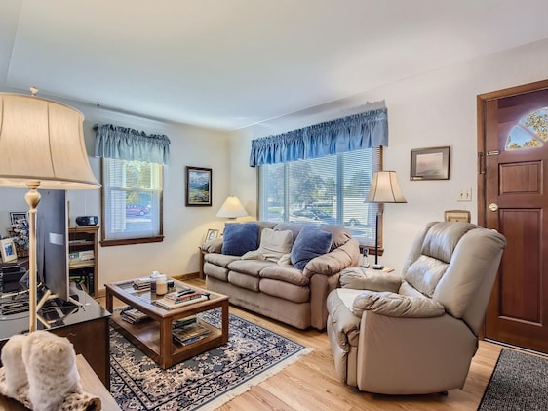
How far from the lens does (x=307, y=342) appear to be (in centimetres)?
260

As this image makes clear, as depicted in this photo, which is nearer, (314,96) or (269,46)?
(269,46)

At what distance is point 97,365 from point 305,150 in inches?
126

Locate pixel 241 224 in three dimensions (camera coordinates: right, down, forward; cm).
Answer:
(-44, 24, 404)

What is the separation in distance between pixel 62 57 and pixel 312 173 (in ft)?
9.63

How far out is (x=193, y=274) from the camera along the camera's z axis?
474 cm

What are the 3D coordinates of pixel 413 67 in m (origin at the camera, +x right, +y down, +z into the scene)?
(1.29, -1.27, 2.81)

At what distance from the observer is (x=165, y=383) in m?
1.95

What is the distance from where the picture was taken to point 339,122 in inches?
142

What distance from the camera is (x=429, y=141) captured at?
296cm

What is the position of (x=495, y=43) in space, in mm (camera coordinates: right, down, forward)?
(1734, -1270, 2402)

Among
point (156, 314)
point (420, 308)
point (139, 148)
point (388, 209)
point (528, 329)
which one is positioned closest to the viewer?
point (420, 308)

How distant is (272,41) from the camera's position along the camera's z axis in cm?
228

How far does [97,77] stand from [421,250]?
3.30 meters

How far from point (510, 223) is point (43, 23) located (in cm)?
383

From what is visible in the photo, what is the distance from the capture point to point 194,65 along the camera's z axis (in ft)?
8.72

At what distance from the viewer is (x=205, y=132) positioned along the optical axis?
491cm

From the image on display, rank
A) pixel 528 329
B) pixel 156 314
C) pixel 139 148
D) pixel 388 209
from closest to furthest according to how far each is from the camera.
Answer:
pixel 156 314
pixel 528 329
pixel 388 209
pixel 139 148

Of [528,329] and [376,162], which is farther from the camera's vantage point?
[376,162]

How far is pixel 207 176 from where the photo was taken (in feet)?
16.1

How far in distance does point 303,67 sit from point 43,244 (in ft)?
7.91

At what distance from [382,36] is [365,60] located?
38cm

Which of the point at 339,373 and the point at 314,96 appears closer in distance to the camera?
the point at 339,373
